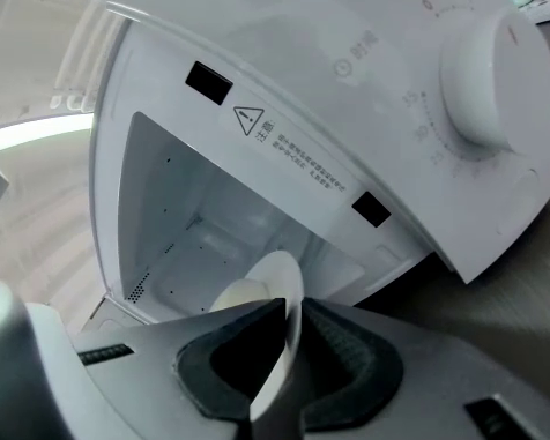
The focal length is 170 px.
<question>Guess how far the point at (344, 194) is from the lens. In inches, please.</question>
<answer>3.2 inches from the camera.</answer>
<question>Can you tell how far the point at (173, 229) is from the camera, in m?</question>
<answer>It's roughly 0.332 metres from the lens.</answer>
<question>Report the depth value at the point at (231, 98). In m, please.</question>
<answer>About 0.066 metres.</answer>
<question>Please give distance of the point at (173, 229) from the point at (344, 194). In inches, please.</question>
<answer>Somewhere around 13.7 inches.</answer>
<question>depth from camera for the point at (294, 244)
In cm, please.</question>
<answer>25.5 centimetres or so.</answer>
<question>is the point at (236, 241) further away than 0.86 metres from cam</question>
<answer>No.</answer>
